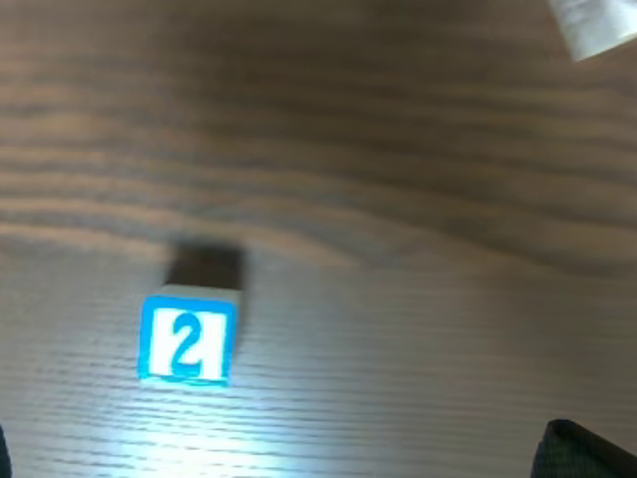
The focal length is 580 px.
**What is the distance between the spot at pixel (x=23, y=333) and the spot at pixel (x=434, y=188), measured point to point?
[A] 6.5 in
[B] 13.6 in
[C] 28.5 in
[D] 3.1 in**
A

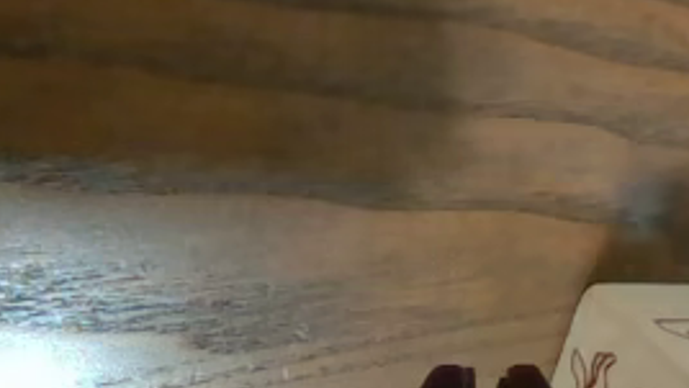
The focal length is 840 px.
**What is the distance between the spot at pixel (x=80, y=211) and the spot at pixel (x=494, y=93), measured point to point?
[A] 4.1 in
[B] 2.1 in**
B

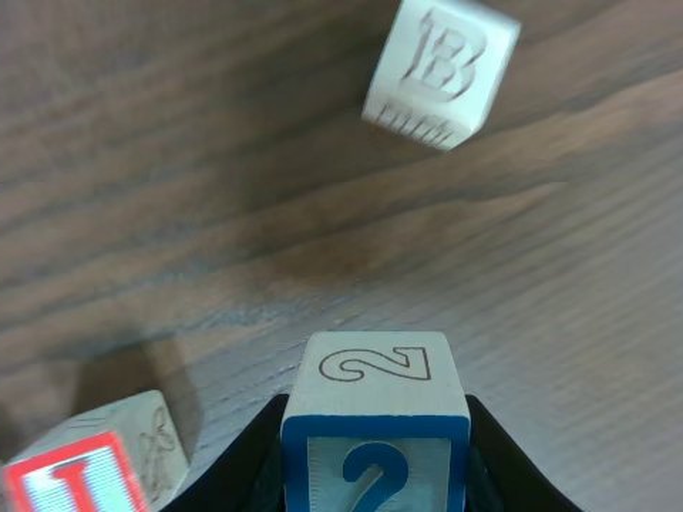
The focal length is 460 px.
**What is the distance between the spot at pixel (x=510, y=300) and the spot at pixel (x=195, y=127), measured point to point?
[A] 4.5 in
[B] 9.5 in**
A

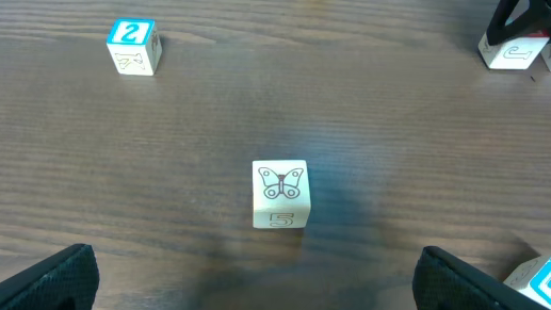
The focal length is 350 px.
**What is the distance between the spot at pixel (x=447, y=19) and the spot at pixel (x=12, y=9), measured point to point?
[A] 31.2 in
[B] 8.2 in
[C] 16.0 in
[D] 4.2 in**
C

